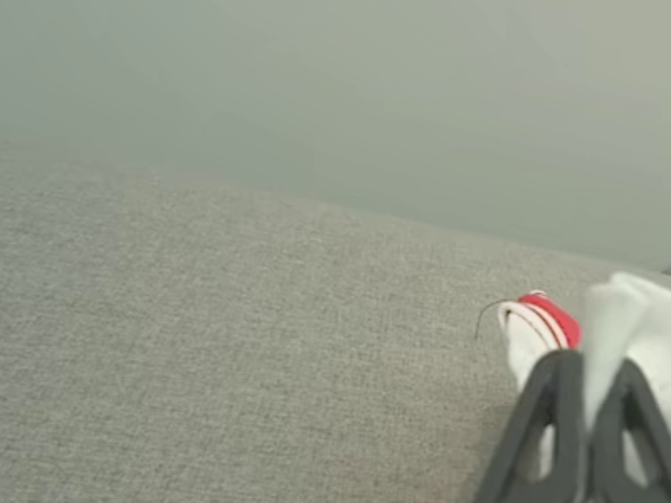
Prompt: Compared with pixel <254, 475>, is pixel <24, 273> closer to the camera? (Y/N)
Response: N.

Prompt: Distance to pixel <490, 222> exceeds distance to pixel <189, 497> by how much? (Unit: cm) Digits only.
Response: 50.1

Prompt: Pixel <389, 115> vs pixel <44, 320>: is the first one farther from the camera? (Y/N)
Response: Y.

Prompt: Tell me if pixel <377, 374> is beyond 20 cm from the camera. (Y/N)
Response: Y.

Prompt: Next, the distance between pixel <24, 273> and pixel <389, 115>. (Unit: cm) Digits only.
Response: 42.7

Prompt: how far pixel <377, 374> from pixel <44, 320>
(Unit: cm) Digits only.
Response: 11.1

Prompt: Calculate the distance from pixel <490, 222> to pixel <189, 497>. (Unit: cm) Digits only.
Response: 54.0

